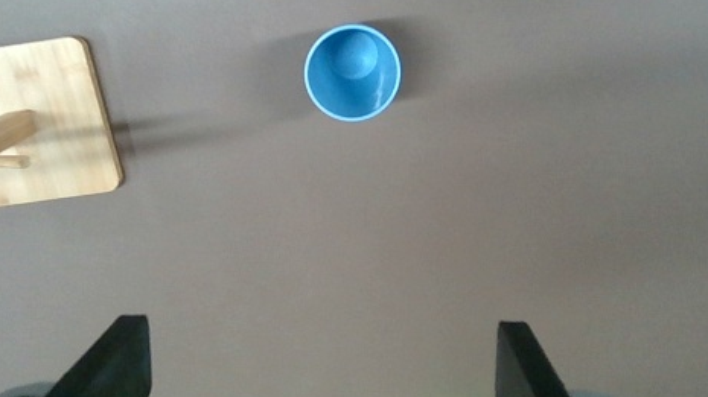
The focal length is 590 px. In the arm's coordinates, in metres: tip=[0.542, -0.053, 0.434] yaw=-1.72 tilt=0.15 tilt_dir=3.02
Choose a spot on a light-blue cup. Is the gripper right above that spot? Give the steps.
Light-blue cup: pixel (350, 63)
Where the gripper would land: (347, 102)
Error right in the picture ≈ 0.004 m
Error up in the picture ≈ 0.029 m
Picture right, in the arm's axes = (cos(yaw), sin(yaw)) = (cos(-1.72), sin(-1.72)) = (-0.149, -0.989)
Picture up, in the arm's axes = (-sin(yaw), cos(yaw)) = (0.989, -0.149)
Move = error right · picture right + error up · picture up = 0.004 · (-0.149, -0.989) + 0.029 · (0.989, -0.149) = (0.028, -0.008) m
Target = tip + move = (0.542, -0.053) + (0.028, -0.008) = (0.570, -0.061) m
Length of the move = √(0.028² + (-0.008)²) = 0.029 m
Lined up (within 0.02 m)? 0.029 ≥ 0.02, so no
